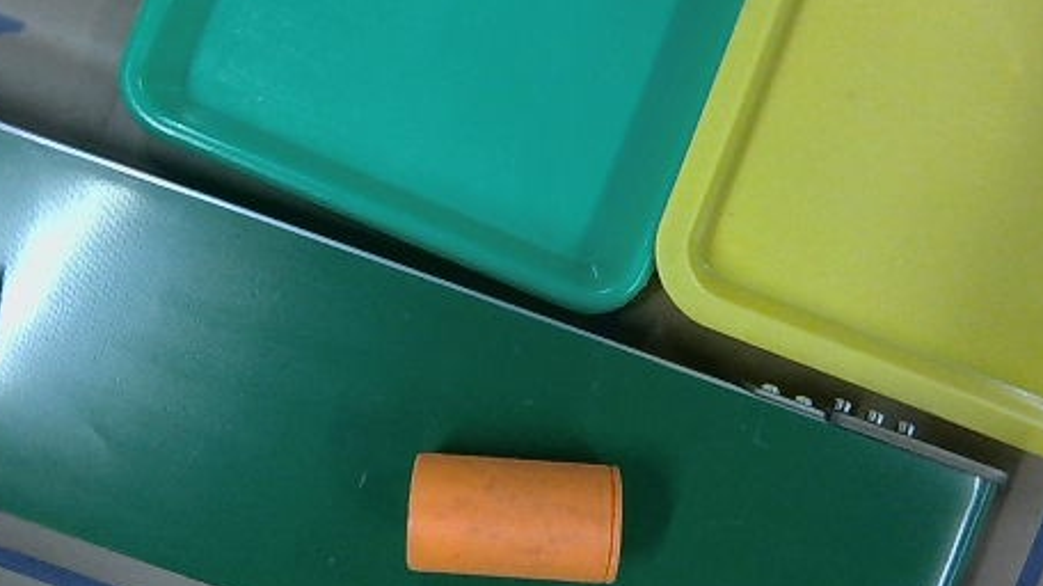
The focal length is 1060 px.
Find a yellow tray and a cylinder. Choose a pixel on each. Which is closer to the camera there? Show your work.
Yellow tray: at (959, 195), depth ≈ 50.4 cm
Cylinder: at (486, 516), depth ≈ 41.5 cm
Compare the depths: 41.5 < 50.4
Closer: cylinder
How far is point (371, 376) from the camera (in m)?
0.436
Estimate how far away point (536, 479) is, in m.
0.423
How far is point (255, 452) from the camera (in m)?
0.436
